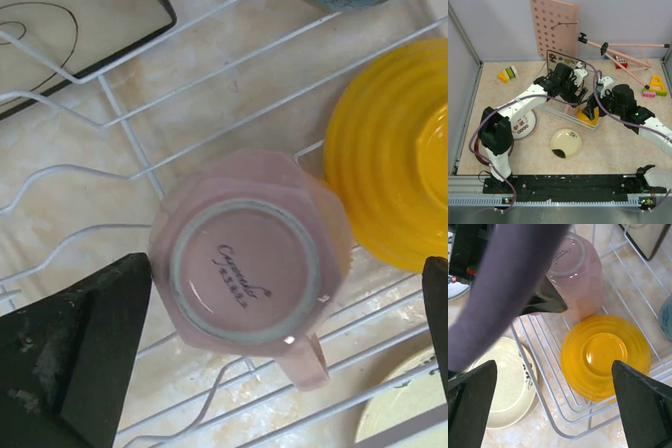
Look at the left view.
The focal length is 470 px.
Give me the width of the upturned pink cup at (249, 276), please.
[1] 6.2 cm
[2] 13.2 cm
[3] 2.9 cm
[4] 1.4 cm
1
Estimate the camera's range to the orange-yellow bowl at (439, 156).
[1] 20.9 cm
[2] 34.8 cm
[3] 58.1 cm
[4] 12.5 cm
1
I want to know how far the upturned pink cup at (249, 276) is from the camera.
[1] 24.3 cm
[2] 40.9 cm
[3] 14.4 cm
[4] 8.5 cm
3
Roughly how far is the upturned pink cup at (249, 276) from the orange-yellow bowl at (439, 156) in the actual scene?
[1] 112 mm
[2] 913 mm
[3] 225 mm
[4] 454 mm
1
